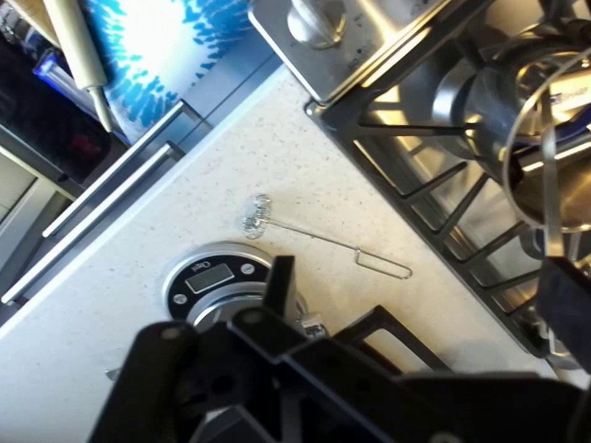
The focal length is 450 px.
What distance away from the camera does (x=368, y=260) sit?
1.884 feet

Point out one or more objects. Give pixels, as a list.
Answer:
- wire whisk (326,239)

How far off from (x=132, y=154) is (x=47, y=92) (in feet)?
1.54

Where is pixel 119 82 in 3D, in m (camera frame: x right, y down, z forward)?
(-0.371, -0.296, 0.990)

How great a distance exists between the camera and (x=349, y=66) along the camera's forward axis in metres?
0.41

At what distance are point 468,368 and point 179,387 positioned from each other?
0.72 meters

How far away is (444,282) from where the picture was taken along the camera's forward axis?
611 mm

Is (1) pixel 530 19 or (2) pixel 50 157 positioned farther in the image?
(2) pixel 50 157

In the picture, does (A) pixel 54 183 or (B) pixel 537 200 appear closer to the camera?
(B) pixel 537 200

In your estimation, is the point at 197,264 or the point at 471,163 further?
the point at 197,264

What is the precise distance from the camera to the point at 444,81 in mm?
479

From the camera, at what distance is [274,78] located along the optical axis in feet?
1.45

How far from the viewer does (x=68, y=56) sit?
0.94 meters

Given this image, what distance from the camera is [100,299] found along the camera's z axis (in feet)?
1.84

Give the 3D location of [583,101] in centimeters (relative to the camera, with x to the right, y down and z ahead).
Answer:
(27.5, -11.4, 41.3)

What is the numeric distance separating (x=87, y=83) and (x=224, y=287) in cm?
64.4

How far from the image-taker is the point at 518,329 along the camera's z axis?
62.1 centimetres

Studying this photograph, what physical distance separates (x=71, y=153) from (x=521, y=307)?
0.98 m
